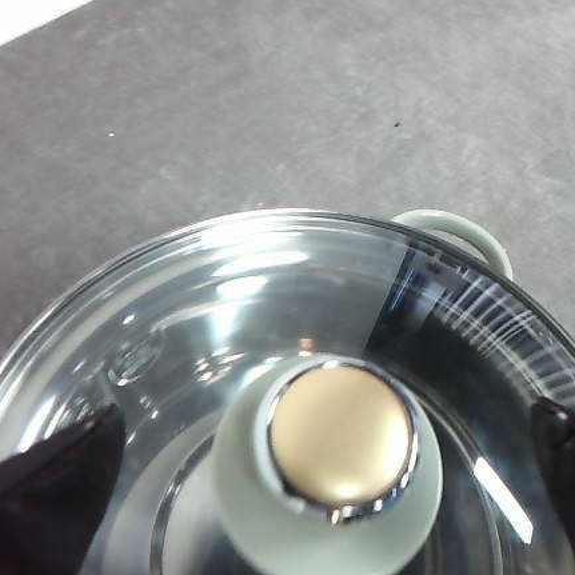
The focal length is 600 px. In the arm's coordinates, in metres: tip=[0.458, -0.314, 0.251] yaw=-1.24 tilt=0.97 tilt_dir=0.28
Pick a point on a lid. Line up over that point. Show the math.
Lid: at (272, 320)
Going straight down, the gripper lands at: (318, 472)
Gap right in the image ≈ -0.016 m
Gap up in the image ≈ 0.100 m
Image right, in the arm's axes = (cos(yaw), sin(yaw)) = (cos(-1.24), sin(-1.24)) = (0.325, -0.946)
Image up, in the arm's axes = (-sin(yaw), cos(yaw)) = (0.946, 0.325)
Move = gap right × image right + gap up × image up = -0.016 × (0.325, -0.946) + 0.100 × (0.946, 0.325) = (0.089, 0.048) m
New position = tip + move = (0.458, -0.314) + (0.089, 0.048) = (0.547, -0.266) m
Length of the move = √(0.089² + 0.048²) = 0.101 m
Lined up to begin with (within 0.02 m)? 0.101 ≥ 0.02, so no
